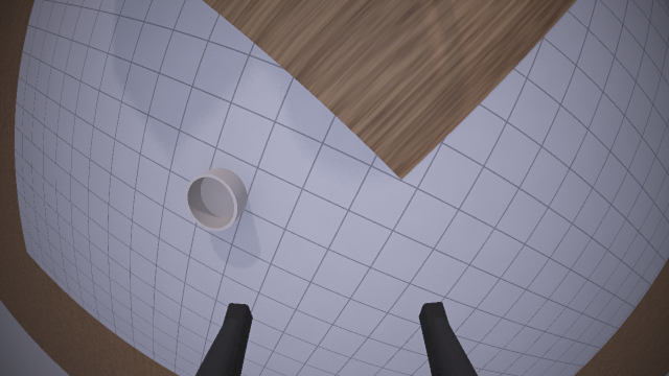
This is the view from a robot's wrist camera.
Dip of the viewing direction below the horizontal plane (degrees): 71°
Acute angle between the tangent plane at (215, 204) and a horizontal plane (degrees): 0°
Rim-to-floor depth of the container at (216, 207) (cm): 1.5 centimetres
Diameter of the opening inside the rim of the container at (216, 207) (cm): 3.3 centimetres
